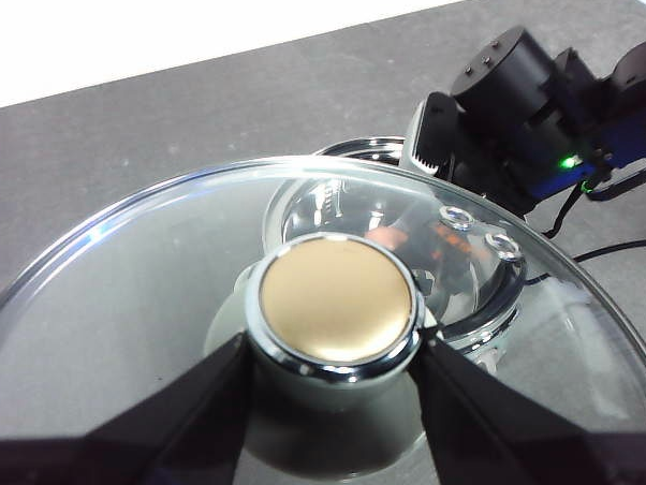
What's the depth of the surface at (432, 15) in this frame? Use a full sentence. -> The surface at (432, 15) is at a depth of 942 millimeters.
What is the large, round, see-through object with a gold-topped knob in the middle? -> It is a glass lid for cookware.
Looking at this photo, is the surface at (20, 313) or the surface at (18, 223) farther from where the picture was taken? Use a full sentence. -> When the surface at (20, 313) and the surface at (18, 223) are compared by camera distance, the farther is the surface at (18, 223).
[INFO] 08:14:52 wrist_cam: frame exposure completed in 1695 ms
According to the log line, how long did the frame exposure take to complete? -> The frame exposure took 1695 ms to complete.
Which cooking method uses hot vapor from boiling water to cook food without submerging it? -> Steaming
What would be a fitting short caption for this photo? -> Robot gripper holding a pot lid
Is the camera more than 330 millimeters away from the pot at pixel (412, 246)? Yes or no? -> No.
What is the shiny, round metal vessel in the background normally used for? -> It is normally used for cooking food on a stove.
